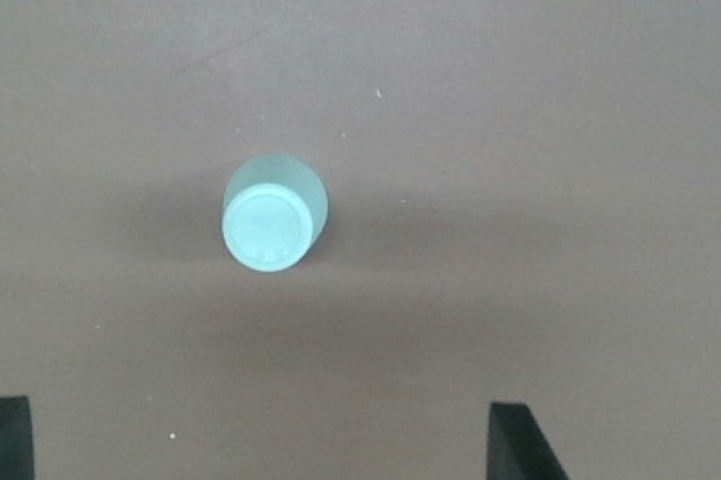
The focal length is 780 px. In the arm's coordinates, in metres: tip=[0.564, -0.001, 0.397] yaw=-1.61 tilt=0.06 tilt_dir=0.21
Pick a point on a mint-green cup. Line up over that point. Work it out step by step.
Mint-green cup: at (270, 215)
Where the gripper would land: (304, 206)
Gap right in the image ≈ -0.021 m
Gap up in the image ≈ -0.005 m
Image right, in the arm's axes = (cos(yaw), sin(yaw)) = (cos(-1.61), sin(-1.61)) = (-0.039, -0.999)
Image up, in the arm's axes = (-sin(yaw), cos(yaw)) = (0.999, -0.039)
Move = gap right · image right + gap up · image up = -0.021 · (-0.039, -0.999) + (-0.005) · (0.999, -0.039) = (-0.004, 0.021) m
Goal = tip + move = (0.564, -0.001) + (-0.004, 0.021) = (0.560, 0.020) m
Distance to move = √((-0.004)² + 0.021²) = 0.021 m
Lined up already (within 0.02 m)? 0.021 ≥ 0.02, so no
